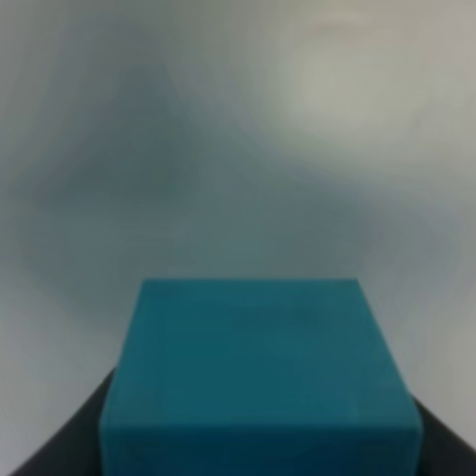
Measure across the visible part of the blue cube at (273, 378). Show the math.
Physical size ~ 4.7 cm
Edge pixels: (114, 378), (400, 378)
Size in the image = 400 - 114 = 286 px
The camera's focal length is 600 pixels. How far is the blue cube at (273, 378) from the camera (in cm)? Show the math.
Depth = focal length * physical size / size in the image = 600 * 4.7 / 286 = 9.9 cm
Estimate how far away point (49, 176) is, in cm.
16.2
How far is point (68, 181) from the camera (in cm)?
16.3
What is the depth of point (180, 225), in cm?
16.6
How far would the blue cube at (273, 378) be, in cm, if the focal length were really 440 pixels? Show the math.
Depth = focal length * physical size / size in the image = 440 * 4.7 / 286 = 7.2 cm
